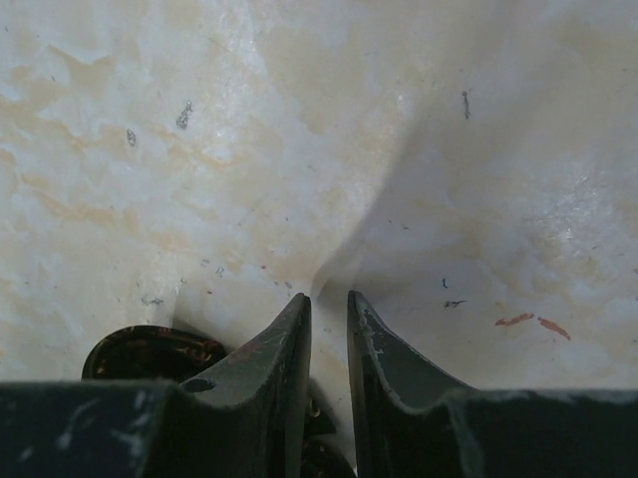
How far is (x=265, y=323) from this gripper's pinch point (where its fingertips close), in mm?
33

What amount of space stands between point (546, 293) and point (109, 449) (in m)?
0.126

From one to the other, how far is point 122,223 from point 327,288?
88 mm

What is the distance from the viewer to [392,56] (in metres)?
0.117

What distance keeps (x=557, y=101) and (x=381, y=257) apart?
0.067m

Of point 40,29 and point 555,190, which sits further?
point 40,29

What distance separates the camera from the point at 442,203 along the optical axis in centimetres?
12.7

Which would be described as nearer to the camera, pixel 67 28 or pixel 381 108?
pixel 381 108

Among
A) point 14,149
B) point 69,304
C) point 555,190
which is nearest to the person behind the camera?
point 555,190

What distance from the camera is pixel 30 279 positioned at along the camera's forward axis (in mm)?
210

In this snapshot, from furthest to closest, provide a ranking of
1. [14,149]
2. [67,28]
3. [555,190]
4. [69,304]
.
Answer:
[69,304] > [14,149] > [67,28] > [555,190]

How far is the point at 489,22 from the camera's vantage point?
10.6cm

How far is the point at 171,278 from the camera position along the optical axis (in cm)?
17.7

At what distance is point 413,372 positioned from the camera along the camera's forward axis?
7.9cm

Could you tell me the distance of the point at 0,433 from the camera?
32mm

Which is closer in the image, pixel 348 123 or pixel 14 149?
pixel 348 123

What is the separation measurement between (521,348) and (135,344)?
0.140 meters

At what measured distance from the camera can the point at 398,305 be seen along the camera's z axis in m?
0.145

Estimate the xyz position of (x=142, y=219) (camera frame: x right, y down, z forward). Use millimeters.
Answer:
(-69, -8, 171)

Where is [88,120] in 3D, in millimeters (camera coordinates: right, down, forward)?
(-85, -44, 162)

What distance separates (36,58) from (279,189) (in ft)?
0.338

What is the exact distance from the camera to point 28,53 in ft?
0.526

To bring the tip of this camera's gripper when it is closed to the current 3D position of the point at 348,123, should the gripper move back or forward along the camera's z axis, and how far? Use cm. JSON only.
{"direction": "back", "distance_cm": 2.1}

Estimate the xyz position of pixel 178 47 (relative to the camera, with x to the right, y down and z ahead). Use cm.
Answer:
(-4.4, -6.1, 13.9)

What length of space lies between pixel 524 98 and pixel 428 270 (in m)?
0.057

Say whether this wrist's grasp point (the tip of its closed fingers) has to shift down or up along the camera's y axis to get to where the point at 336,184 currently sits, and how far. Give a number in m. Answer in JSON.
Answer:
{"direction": "up", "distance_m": 0.039}

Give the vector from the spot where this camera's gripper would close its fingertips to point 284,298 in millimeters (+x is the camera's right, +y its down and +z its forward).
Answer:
(-16, 1, 12)
